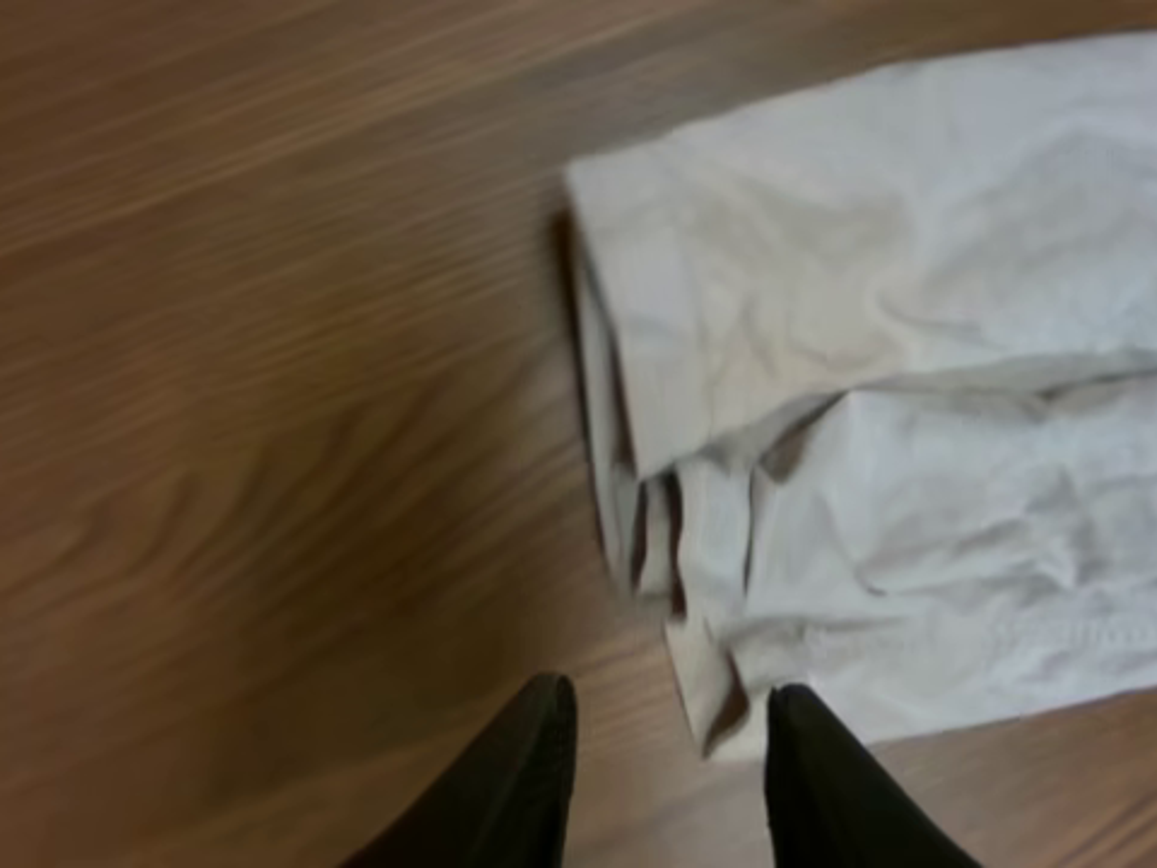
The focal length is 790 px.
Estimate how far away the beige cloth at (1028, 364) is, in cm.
32.0
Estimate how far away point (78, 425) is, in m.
0.272
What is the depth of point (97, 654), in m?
0.281
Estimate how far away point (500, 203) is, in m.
0.284
